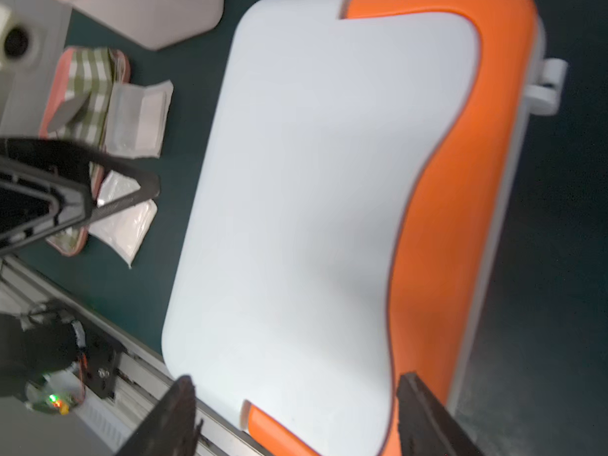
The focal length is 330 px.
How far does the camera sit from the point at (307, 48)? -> About 6.3 inches from the camera.
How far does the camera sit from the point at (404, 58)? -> About 5.4 inches from the camera.
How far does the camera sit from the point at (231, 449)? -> About 13.7 inches from the camera.
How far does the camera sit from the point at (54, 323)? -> About 17.7 inches from the camera.
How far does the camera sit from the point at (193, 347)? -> About 7.1 inches from the camera.
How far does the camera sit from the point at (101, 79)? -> About 19.6 inches from the camera.
